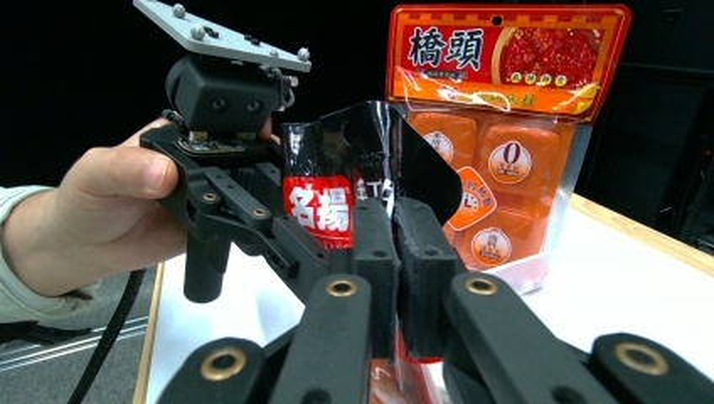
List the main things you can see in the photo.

Grippers, a hand, food packets, a table

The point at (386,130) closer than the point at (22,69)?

Yes.

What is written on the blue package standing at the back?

It's red and orange, not blue; it reads 橋頭

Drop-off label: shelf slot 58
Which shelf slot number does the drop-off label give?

The label gives shelf slot 58.

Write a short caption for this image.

Gripper fingers closing on a packet

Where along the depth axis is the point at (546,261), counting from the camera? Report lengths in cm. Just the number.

32.1

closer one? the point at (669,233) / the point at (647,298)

point at (647,298)

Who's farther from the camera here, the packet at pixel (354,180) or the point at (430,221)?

packet at pixel (354,180)

